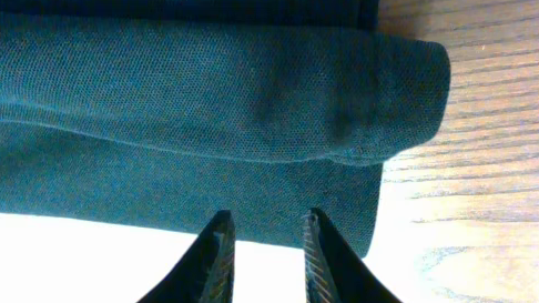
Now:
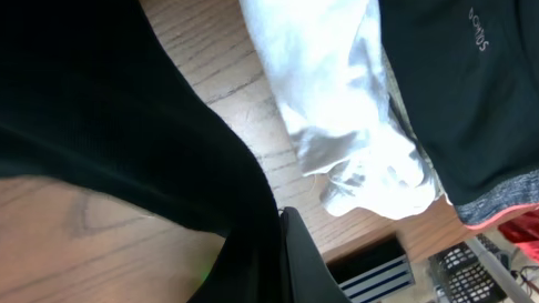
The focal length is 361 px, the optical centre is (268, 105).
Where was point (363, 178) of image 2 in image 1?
out of view
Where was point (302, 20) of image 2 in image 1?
out of view
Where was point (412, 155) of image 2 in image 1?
out of view
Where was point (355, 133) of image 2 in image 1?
out of view
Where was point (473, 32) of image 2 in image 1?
out of view
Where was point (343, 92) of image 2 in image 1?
out of view
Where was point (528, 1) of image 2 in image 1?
out of view
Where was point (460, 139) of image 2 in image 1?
out of view
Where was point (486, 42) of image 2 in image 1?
out of view
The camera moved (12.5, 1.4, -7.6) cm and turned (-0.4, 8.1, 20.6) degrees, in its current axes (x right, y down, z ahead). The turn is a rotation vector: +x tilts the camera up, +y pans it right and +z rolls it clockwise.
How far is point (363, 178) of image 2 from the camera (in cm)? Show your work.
Same point in image 1: out of view, so can't triangulate
Estimated depth ≈ 23.0 cm
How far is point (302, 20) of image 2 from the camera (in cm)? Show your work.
Same point in image 1: out of view, so can't triangulate
Estimated depth ≈ 16.3 cm
